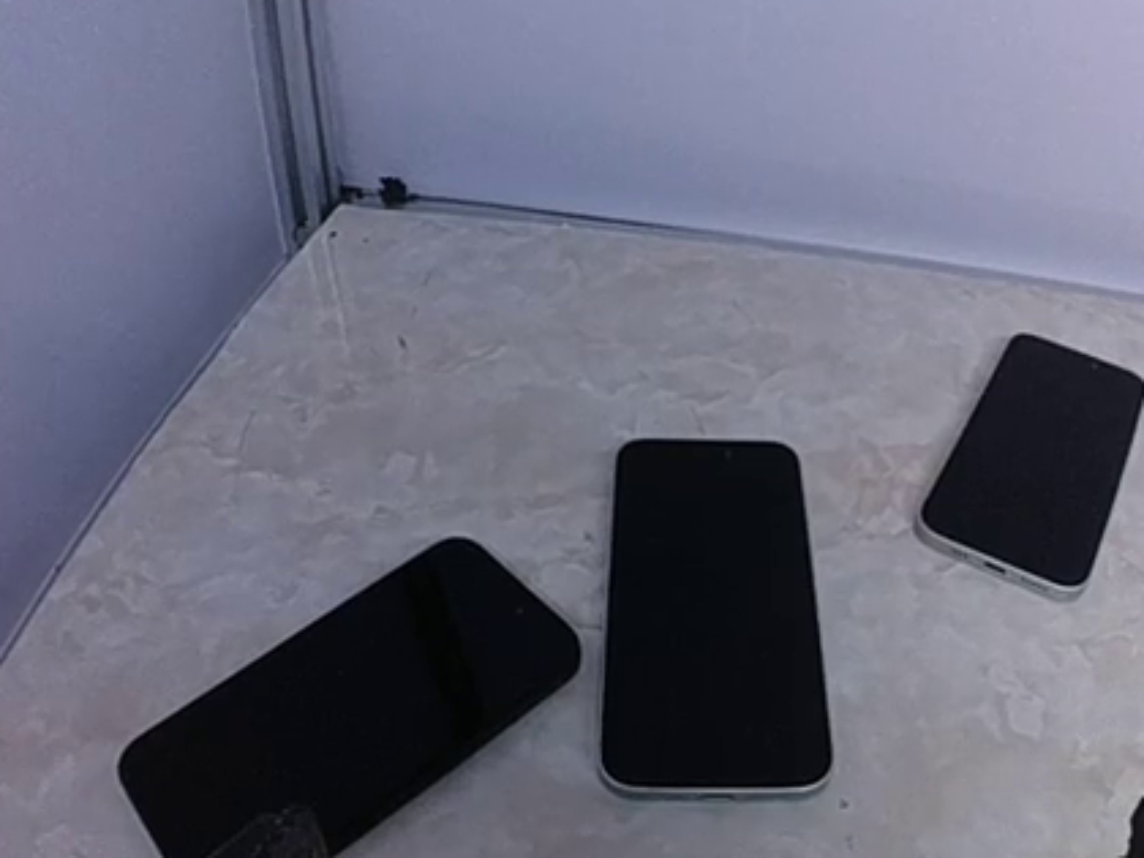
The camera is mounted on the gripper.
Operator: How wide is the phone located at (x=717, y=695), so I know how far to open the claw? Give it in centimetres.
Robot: roughly 6.8 cm
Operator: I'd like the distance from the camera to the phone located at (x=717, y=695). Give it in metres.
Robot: Estimated at 0.286 m.
